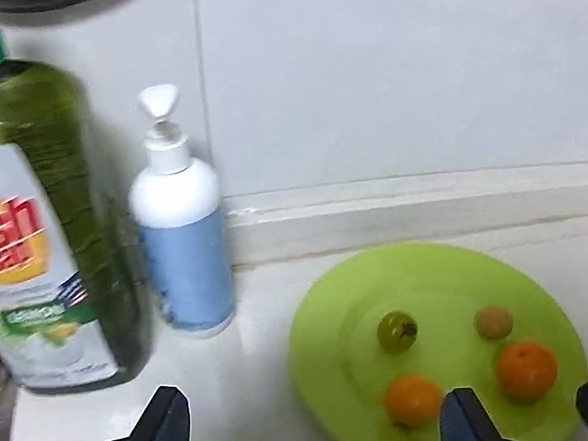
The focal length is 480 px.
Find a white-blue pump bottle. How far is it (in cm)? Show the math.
Position in the image: (183, 242)
Opposite edges: (133, 218), (221, 203)
Span in pixels = √((221 − 133)² + (218 − 203)²) = 89 px
Physical span ≈ 5.6 cm
Distance = focal length × physical span / span in pixels = 480 × 5.6 / 89 = 30.2 cm
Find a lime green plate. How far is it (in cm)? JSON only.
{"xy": [451, 288], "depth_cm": 39.3}
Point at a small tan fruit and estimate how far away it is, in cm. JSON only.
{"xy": [494, 322], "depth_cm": 34.5}
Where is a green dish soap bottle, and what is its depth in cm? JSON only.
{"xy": [30, 218], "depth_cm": 21.5}
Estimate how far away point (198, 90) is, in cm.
32.4
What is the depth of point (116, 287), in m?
0.283
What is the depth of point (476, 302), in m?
0.384
